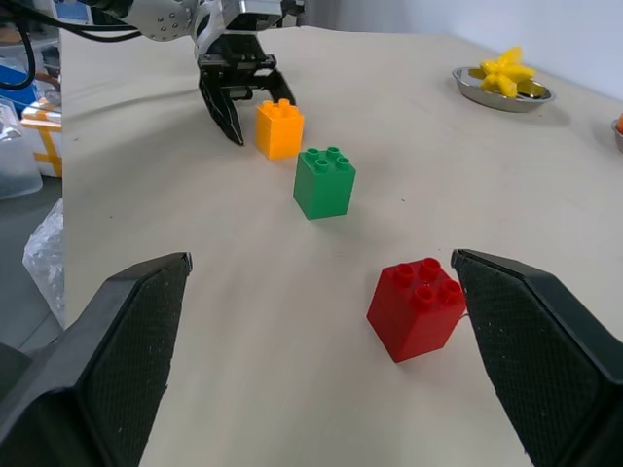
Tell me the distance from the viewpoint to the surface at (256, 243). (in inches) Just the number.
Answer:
9.9
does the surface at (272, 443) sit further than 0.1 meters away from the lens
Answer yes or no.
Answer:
Yes.
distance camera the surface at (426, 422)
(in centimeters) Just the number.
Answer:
16.8
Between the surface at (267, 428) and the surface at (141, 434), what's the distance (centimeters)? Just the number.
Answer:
10.3
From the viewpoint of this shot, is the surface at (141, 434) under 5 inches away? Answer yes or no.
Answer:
Yes.
